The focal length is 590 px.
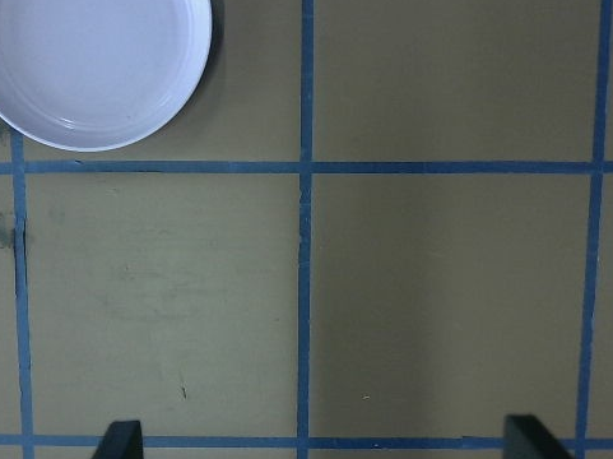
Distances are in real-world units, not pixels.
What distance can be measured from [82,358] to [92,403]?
4.1 centimetres

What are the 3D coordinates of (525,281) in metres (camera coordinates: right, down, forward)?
(0.184, 0.043, 0.508)

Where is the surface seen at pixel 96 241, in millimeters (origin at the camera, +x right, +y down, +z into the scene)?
(-178, 10, 490)

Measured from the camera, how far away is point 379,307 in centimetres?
50.6

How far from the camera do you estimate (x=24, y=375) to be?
19.74 inches

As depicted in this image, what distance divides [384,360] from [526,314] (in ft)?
0.41

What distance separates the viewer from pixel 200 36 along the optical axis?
45.8 centimetres

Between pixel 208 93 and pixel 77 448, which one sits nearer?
pixel 208 93

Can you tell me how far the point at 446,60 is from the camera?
48.3 cm

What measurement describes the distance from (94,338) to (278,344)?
15.8 cm

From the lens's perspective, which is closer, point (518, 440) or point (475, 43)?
point (518, 440)

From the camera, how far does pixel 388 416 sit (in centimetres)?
51.7

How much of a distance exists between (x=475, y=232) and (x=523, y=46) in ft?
0.51

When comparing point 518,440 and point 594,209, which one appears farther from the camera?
point 594,209

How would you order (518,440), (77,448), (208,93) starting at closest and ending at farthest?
(518,440) < (208,93) < (77,448)

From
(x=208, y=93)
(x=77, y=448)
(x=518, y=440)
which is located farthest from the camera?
(x=77, y=448)

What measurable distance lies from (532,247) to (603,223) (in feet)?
0.20

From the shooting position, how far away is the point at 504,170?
49.6cm

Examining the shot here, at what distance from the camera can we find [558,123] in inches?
19.40

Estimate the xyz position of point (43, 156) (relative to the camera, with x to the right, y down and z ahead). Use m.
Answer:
(-0.219, -0.061, 0.479)

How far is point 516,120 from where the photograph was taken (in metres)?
0.49

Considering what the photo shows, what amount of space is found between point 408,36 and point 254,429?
35.6 centimetres

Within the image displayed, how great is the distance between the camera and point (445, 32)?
1.577ft
